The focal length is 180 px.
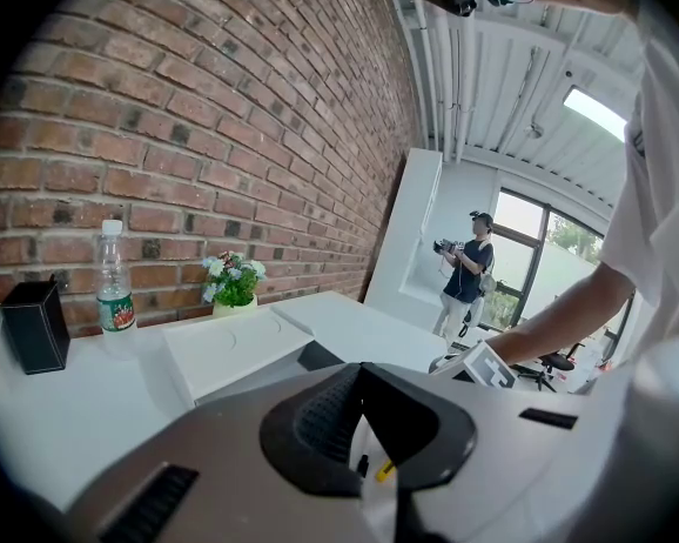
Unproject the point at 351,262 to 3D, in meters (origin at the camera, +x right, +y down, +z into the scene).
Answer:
(0.075, -0.054, 1.077)

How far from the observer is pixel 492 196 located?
1759 mm

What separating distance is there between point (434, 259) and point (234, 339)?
2.35 m

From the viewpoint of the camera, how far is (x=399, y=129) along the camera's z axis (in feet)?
3.35

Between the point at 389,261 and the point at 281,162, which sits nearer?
the point at 281,162

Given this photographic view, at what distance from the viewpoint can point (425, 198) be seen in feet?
3.66

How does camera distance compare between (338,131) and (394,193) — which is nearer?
(338,131)

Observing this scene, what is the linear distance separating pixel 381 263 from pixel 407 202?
1.599ft

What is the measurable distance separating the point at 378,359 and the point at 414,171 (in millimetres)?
1288

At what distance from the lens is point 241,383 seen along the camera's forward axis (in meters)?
0.19

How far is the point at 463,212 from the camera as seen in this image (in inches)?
76.63

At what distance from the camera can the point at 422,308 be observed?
1.17m

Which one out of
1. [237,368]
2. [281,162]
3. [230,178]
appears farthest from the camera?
[281,162]

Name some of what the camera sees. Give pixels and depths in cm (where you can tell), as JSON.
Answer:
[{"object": "person", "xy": [465, 268]}, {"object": "brick wall", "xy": [213, 109]}, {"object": "water bottle", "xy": [114, 292]}, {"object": "black case", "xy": [34, 327]}, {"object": "small potted plant", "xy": [233, 281], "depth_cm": 33.8}]

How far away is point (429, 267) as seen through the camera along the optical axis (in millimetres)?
2152

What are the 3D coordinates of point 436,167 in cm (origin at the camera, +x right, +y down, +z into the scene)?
(68.7, -76.4, 107.0)

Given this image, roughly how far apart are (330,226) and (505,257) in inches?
105.93

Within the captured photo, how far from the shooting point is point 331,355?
309 millimetres
